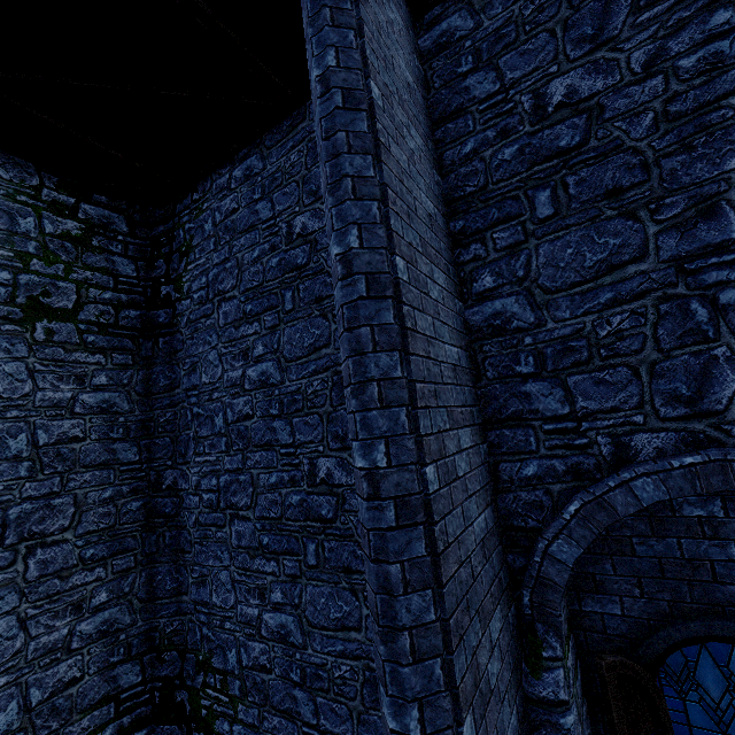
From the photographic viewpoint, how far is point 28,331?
570 centimetres

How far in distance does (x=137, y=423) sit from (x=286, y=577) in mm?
3961

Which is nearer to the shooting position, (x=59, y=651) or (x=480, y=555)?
(x=480, y=555)

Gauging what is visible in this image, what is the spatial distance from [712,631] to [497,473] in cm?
213

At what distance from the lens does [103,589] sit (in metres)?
5.89

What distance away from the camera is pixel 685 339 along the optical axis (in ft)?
9.84

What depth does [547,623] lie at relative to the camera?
3.30 meters

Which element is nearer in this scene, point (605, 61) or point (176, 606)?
point (605, 61)

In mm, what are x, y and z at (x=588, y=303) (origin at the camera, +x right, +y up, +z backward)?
(2035, 587, -3383)

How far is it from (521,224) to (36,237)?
24.2ft

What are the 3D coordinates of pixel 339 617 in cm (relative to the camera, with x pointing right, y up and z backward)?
(-35, -309, -454)

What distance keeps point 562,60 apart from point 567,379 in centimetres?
319

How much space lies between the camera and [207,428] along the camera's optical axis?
6.22m

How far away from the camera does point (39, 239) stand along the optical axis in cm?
605

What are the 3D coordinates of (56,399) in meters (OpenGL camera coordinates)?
(-4.94, -0.50, -5.84)

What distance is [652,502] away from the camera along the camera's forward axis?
296cm

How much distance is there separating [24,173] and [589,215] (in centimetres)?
833

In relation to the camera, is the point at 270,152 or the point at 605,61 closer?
the point at 605,61

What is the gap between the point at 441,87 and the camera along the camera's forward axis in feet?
14.3

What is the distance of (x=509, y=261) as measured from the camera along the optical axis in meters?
3.79

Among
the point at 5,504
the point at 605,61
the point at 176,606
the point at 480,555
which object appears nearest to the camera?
the point at 480,555

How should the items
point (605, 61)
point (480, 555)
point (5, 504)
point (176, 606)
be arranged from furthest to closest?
point (176, 606), point (5, 504), point (605, 61), point (480, 555)

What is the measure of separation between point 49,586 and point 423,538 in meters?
6.21
